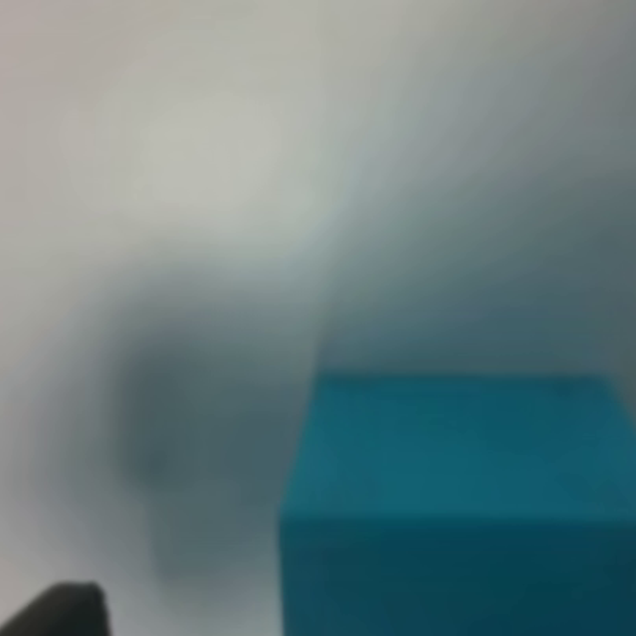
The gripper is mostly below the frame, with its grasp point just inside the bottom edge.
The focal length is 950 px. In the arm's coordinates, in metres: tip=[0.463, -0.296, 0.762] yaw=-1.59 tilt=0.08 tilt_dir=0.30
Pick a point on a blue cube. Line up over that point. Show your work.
Blue cube: at (476, 551)
Spot straight below the gripper: (414, 627)
Offset right in the image: about 0.006 m
Offset up in the image: about 0.021 m
Image right, in the arm's axes = (cos(yaw), sin(yaw)) = (cos(-1.59), sin(-1.59)) = (-0.019, -1.000)
Image up, in the arm's axes = (-sin(yaw), cos(yaw)) = (1.000, -0.019)
Move = offset right * image right + offset up * image up = 0.006 * (-0.019, -1.000) + 0.021 * (1.000, -0.019) = (0.021, -0.006) m
Goal = tip + move = (0.463, -0.296) + (0.021, -0.006) = (0.484, -0.302) m
Distance to move = sqrt(0.021^2 + (-0.006)^2) = 0.022 m
Lined up to begin with (within 0.02 m)? 0.022 >= 0.02, so no
